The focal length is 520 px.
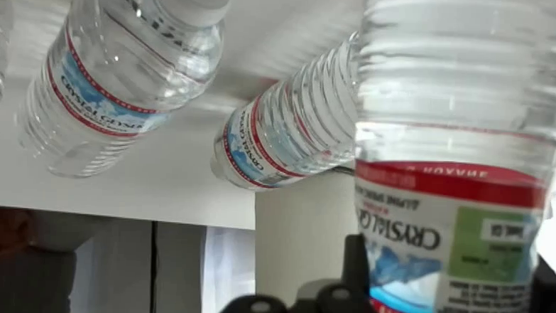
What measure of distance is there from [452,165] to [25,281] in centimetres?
165.7

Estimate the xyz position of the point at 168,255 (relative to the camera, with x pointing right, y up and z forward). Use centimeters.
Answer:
(-40.4, -37.0, 199.0)

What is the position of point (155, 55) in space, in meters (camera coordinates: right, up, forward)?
(-0.049, 0.041, 0.226)

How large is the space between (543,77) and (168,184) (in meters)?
0.526

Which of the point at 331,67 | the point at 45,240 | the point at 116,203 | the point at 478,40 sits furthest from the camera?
the point at 45,240

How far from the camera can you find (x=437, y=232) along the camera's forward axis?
0.121 metres

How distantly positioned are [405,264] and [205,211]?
0.628 meters

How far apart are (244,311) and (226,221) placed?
0.696m

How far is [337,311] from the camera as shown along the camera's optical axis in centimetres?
11.1

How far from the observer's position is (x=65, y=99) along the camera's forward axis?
26.4cm

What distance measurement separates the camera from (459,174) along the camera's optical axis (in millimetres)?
119

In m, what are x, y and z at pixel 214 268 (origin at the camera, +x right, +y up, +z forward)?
(-0.173, -0.311, 1.457)

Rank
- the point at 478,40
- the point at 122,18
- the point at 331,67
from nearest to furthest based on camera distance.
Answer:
1. the point at 478,40
2. the point at 122,18
3. the point at 331,67

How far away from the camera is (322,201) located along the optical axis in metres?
0.512

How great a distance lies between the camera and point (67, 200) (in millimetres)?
666

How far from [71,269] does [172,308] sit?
1.468ft

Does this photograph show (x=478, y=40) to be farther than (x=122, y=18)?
No

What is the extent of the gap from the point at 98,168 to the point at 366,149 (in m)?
0.248

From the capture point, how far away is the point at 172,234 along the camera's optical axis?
2.012 metres

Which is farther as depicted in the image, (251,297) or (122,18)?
(122,18)

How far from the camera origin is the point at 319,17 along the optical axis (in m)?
0.294

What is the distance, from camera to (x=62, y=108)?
0.272m

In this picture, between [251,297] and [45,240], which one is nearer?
[251,297]
